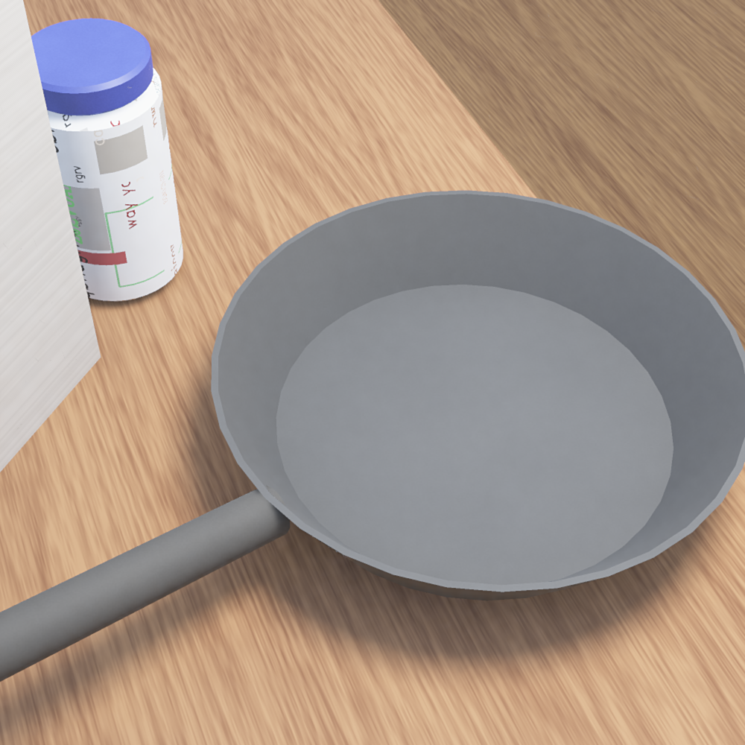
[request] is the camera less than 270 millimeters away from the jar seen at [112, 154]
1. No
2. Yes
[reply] 1.
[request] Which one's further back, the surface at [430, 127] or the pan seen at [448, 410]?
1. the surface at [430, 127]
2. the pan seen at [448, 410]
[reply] 1.
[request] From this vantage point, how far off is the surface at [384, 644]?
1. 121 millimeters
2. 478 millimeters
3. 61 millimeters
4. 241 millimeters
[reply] 2.
